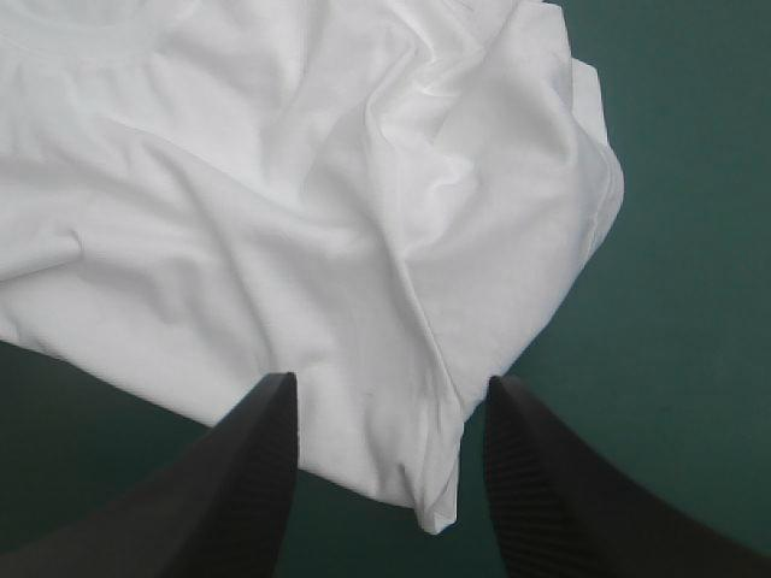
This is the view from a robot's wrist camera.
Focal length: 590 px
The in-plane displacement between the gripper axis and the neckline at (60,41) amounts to 18.2 centimetres left and 6.9 centimetres up.
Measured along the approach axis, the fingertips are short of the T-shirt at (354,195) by 19.2 centimetres.
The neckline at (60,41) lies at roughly 33.4 centimetres from the camera.
